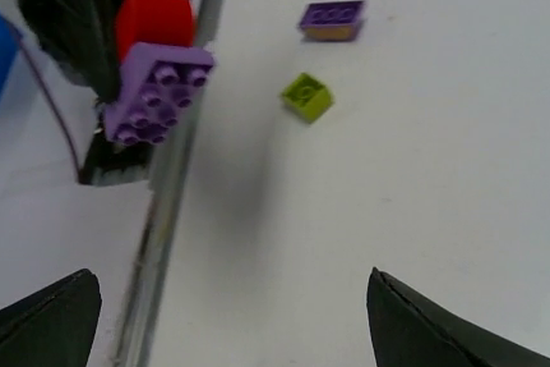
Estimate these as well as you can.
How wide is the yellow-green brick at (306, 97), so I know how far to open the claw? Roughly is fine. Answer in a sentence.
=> The true width of the yellow-green brick at (306, 97) is 0.04 m.
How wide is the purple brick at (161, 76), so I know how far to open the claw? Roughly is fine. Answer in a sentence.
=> The true width of the purple brick at (161, 76) is 0.03 m.
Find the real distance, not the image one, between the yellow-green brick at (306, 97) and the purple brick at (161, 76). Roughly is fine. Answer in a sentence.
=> The distance from the yellow-green brick at (306, 97) to the purple brick at (161, 76) is 0.26 m.
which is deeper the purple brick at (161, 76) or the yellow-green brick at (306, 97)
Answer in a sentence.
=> Comparing the yellow-green brick at (306, 97) and the purple brick at (161, 76), the more distant object is the yellow-green brick.
